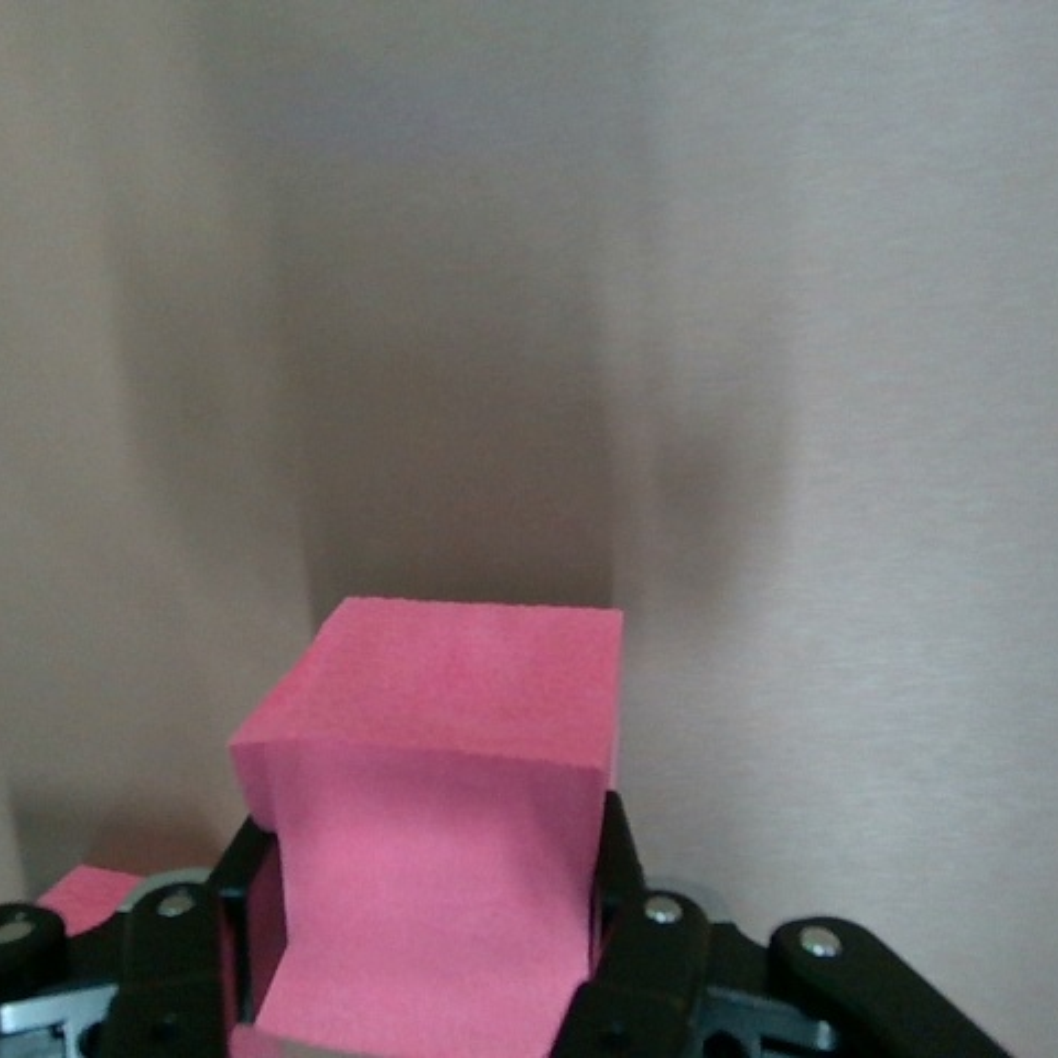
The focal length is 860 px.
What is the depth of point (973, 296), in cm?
15.8
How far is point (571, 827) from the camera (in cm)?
12.5
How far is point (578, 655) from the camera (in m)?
0.151
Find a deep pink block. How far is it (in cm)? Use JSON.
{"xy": [428, 759], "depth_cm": 12.4}
